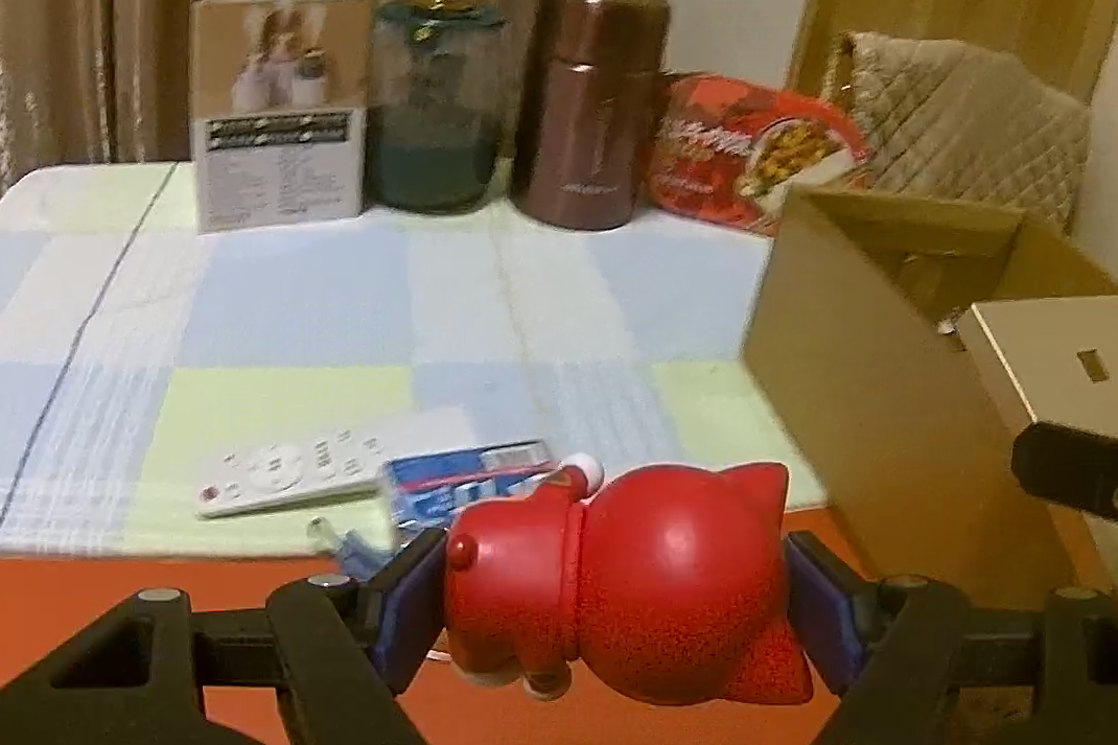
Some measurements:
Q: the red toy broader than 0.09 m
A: no
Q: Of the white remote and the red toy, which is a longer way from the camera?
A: the white remote
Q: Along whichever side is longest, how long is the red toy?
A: roughly 0.059 m
